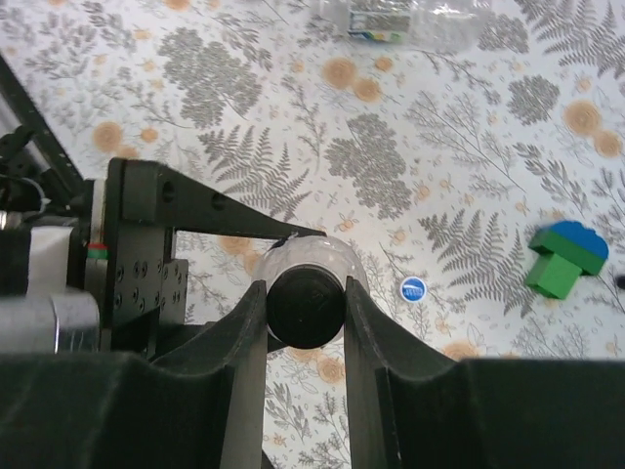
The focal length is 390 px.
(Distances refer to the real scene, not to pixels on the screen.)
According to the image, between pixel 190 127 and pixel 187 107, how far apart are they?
2.6cm

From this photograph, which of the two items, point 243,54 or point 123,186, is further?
point 243,54

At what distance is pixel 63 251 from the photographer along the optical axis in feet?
0.412

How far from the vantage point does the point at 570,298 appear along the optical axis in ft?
1.376

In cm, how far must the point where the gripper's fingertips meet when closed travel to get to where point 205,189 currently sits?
6.2

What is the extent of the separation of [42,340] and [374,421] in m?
0.070

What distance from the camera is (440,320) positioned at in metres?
0.428

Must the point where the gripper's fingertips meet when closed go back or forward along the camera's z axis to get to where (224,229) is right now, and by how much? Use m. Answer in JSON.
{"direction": "forward", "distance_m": 0.024}

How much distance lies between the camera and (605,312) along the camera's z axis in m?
0.415

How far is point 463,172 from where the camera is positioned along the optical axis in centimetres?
44.4

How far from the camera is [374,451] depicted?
70 millimetres

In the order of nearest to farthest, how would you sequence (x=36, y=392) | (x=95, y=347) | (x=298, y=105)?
(x=36, y=392), (x=95, y=347), (x=298, y=105)

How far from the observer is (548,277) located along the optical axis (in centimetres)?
39.3

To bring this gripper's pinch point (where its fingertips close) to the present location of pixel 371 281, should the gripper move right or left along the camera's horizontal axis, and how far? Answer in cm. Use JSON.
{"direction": "right", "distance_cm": 6.8}

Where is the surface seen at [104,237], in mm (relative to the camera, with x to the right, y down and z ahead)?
(-73, 0, 133)

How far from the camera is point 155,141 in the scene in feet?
1.575

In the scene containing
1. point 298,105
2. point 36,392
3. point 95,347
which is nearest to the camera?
point 36,392

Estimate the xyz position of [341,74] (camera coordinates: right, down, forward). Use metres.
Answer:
(0.035, -0.201, 0.470)

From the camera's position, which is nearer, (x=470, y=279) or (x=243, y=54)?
(x=470, y=279)

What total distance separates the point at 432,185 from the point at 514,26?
0.221 meters

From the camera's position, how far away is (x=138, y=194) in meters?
0.134

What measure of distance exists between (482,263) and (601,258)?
0.371 ft

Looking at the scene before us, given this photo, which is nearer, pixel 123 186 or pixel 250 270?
pixel 123 186

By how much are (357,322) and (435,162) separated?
0.389m

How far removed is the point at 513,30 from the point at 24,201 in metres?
0.617

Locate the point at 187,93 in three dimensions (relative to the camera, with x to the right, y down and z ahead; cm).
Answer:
(-15.8, -18.4, 48.4)

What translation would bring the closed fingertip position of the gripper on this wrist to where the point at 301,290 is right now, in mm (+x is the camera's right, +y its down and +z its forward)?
(-3, -1, -12)
